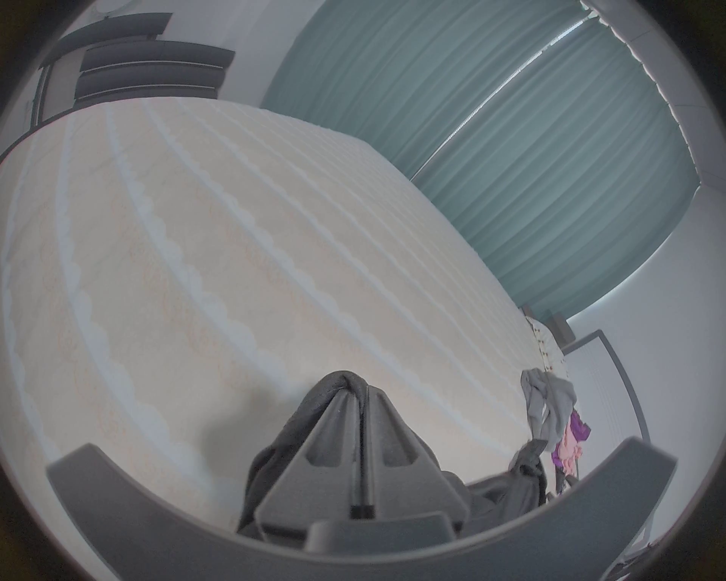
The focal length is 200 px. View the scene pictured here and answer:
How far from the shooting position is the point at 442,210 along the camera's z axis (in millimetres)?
1267

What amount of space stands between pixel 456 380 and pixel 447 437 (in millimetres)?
79

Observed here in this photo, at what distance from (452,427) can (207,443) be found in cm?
22.1

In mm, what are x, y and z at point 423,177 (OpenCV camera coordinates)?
(421, -781, 1211)

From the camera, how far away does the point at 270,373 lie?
11.3 centimetres

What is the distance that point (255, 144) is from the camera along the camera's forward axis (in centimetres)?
25.2

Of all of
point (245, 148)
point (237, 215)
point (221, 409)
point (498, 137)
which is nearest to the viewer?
point (221, 409)

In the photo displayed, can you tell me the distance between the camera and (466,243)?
37.02 inches

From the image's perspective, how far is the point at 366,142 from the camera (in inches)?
48.38

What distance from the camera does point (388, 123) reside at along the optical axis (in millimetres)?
1104

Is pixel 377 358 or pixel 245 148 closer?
pixel 377 358

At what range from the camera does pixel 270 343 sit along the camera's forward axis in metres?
0.123

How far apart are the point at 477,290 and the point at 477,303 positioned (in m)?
0.095

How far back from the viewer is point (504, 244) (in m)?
1.185

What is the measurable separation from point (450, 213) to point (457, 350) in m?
1.265

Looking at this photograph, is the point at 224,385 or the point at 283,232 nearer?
the point at 224,385

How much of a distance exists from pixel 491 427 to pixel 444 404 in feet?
0.409

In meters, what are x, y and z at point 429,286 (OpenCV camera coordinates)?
(0.115, -0.008, 0.325)

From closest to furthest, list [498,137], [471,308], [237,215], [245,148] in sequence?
[237,215], [245,148], [471,308], [498,137]

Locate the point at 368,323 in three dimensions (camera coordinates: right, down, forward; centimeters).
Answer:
(0.6, 3.2, 19.0)

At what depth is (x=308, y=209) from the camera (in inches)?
9.26

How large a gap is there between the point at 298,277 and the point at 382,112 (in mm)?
1546

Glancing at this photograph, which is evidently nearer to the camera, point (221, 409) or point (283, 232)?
point (221, 409)
